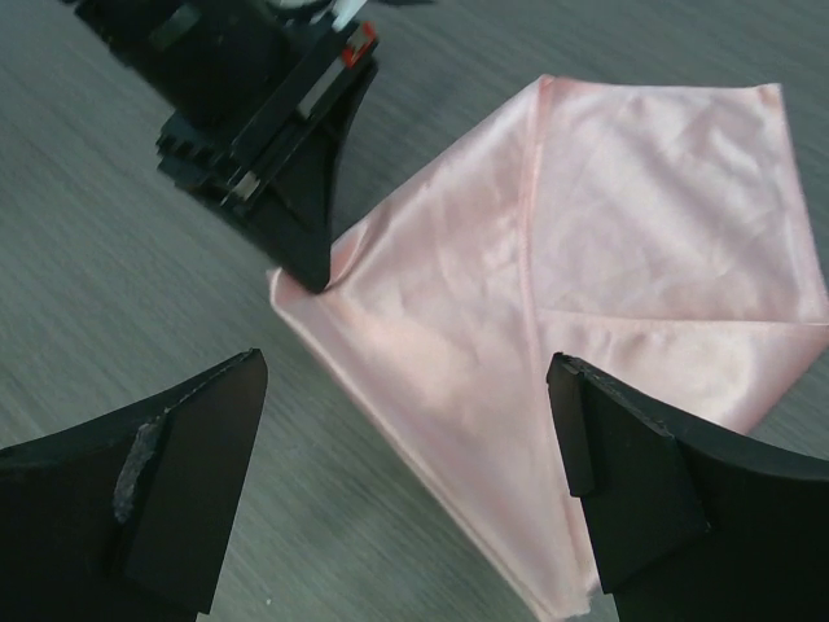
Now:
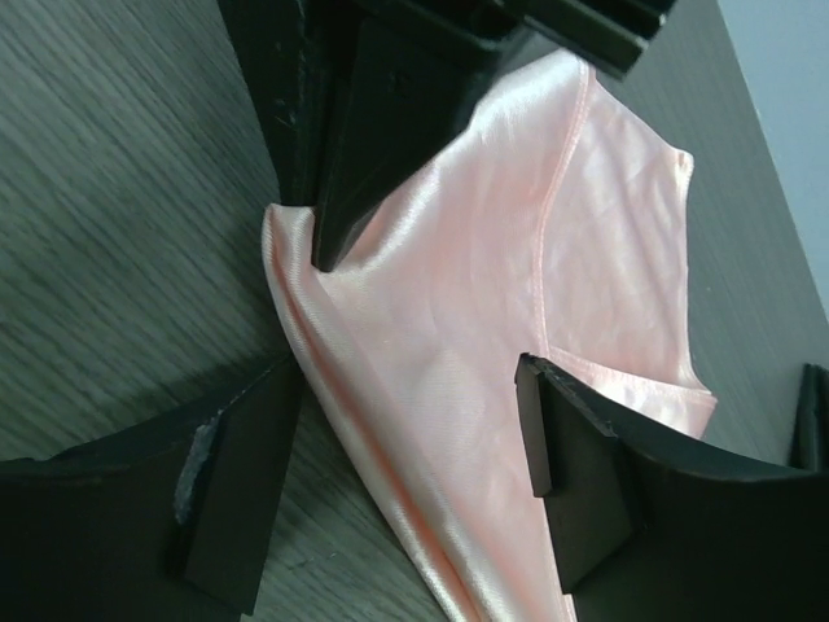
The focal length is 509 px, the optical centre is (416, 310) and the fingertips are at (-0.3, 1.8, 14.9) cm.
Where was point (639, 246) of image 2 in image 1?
[688, 202]
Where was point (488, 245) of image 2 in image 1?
[463, 250]
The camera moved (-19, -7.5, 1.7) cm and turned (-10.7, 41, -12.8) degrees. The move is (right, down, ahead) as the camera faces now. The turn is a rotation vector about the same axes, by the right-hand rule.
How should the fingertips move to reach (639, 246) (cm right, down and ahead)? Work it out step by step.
Match in image 1: (688, 202)
Lens distortion: small
Corrected for the turn = (688, 202) rotated by (10.7, -41, 12.8) degrees = (331, 133)
Disparity in x = 331 - 639 = -308 px
Pixels from centre = 331 - 416 = -85 px
Depth = (focal length * move right - pixels from centre * move ahead) / disparity = (509 * (-19) - (-85) * 1.7) / (-308) = (-9671 - (-144.5)) / (-308) = -9526.5 / (-308) = 30.9 cm
Right of the camera = (x - centre x) * depth / focal length = (639 - 416) * 30.9 / 509 = 13.5 cm
Down from the camera = (y - centre y) * depth / focal length = (246 - 310) * 30.9 / 509 = -3.9 cm
From the fingertips = (right, down, depth) - fingertips = (13.5, -3.9, 30.9) - (-0.3, 1.8, 14.9) = (13.8, -5.7, 16.0) cm
Between the fingers? no
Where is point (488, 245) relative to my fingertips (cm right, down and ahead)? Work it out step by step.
Match in image 1: (463, 250)
Lens distortion: small
Corrected for the turn = (463, 250) rotated by (10.7, -41, 12.8) degrees = (76, 88)
Disparity in x = 76 - 488 = -412 px
Pixels from centre = 76 - 416 = -340 px
Depth = (focal length * move right - pixels from centre * move ahead) / disparity = (509 * (-19) - (-340) * 1.7) / (-412) = (-9671 - (-578)) / (-412) = -9093 / (-412) = 22.1 cm
Right of the camera = (x - centre x) * depth / focal length = (488 - 416) * 22.1 / 509 = 3.1 cm
Down from the camera = (y - centre y) * depth / focal length = (245 - 310) * 22.1 / 509 = -2.8 cm
From the fingertips = (right, down, depth) - fingertips = (3.1, -2.8, 22.1) - (-0.3, 1.8, 14.9) = (3.4, -4.6, 7.2) cm
Between the fingers? no
